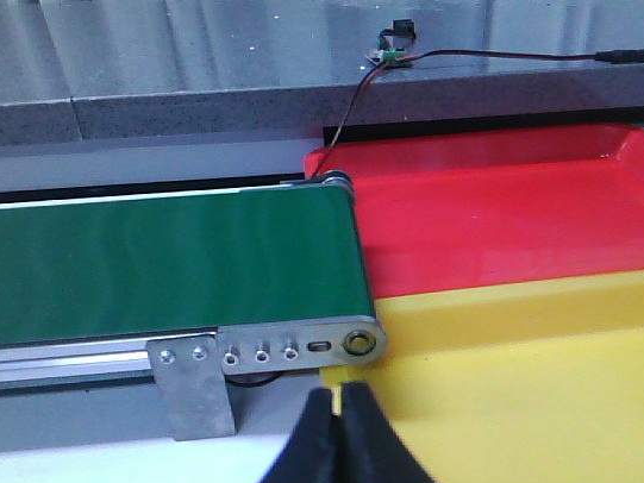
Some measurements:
do i go right to grab the red tray at (529, 202)?
(1) No
(2) Yes
(2) Yes
Tool tip moves 86 centimetres along its heading. Still short of the red tray at (529, 202) afterwards?
(1) No
(2) Yes
(1) No
